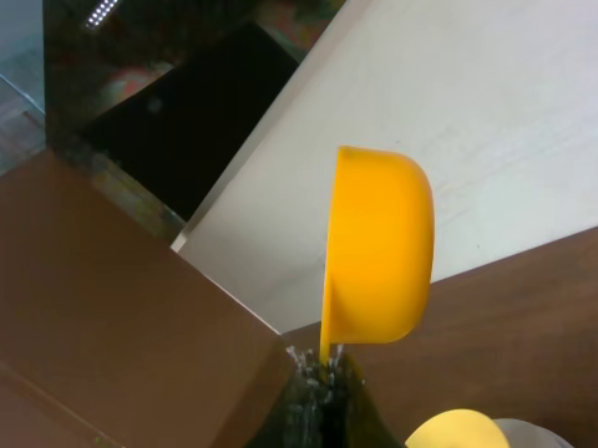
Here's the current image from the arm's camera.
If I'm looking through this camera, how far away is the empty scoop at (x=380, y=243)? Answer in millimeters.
Roughly 100 millimeters from the viewpoint.
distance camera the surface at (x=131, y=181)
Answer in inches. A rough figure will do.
The camera is 44 inches from the surface at (x=131, y=181).
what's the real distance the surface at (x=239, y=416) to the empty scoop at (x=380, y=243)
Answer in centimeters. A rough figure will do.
~94 centimeters
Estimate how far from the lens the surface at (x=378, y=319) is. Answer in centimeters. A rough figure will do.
It's about 11 centimeters away.
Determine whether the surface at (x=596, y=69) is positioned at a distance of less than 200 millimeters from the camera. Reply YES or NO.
NO.
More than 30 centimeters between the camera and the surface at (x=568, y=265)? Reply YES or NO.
YES.
